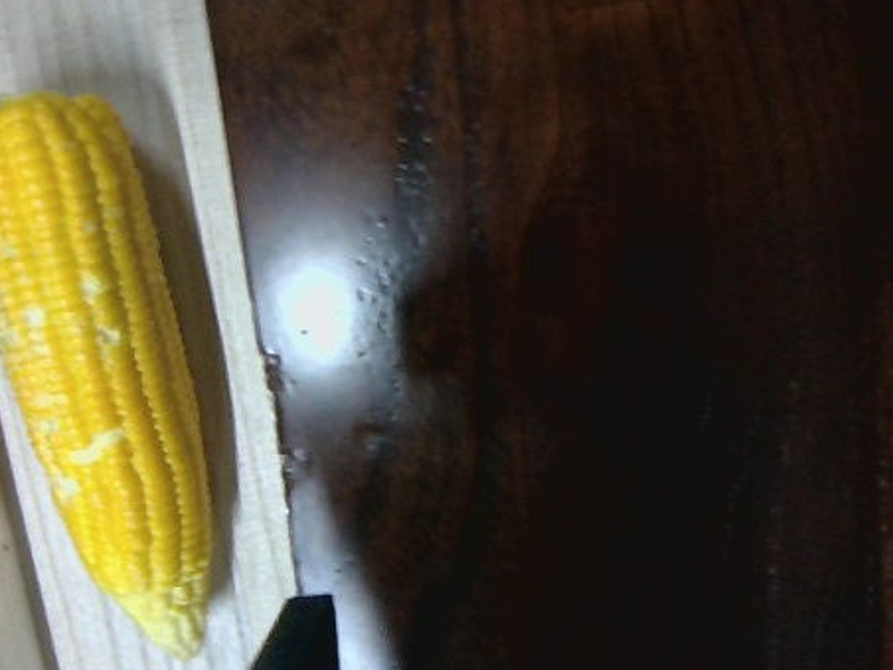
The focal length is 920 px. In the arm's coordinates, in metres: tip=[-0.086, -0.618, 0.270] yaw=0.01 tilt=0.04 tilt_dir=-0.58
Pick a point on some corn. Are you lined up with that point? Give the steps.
Corn: pixel (44, 174)
Going straight down, the gripper lands at: (582, 482)
Offset right in the picture ≈ -0.144 m
Offset up in the picture ≈ 0.077 m
Picture right, in the arm's axes = (cos(yaw), sin(yaw)) = (cos(0.01), sin(0.01)) = (1.000, 0.010)
Picture up, in the arm's axes = (-sin(yaw), cos(yaw)) = (-0.010, 1.000)
Move = offset right × picture right + offset up × picture up = -0.144 × (1.000, 0.010) + 0.077 × (-0.010, 1.000) = (-0.145, 0.076) m
Target = tip + move = (-0.086, -0.618) + (-0.145, 0.076) = (-0.231, -0.542) m
Length of the move = √((-0.145)² + 0.076²) = 0.164 m
Lined up (within 0.02 m)? 0.164 ≥ 0.02, so no
